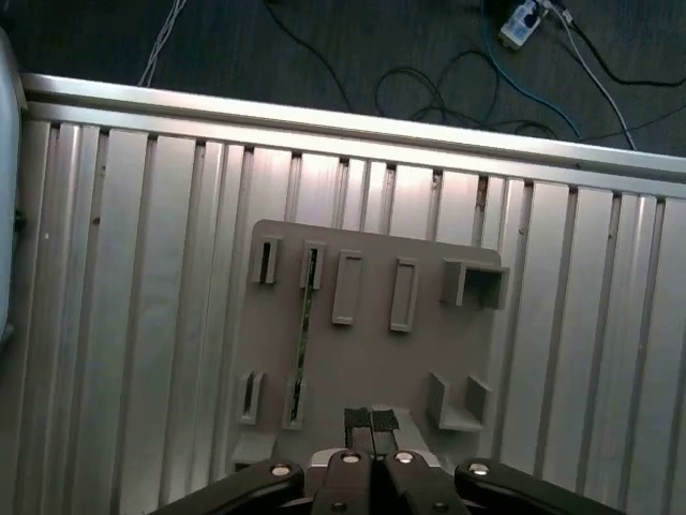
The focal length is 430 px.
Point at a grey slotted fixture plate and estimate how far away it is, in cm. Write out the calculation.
Position in the image: (399, 335)
Opposite edges: (239, 342), (485, 374)
Size in pixels = sqrt((485 - 239)^2 + (374 - 342)^2) = 248 px
Real size: about 20.6 cm
Distance = focal length * real size / size in pixels = 430 * 20.6 / 248 = 35.7 cm
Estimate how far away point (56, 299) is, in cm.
34.6
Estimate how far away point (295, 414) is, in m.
0.33
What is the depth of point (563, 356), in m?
0.36
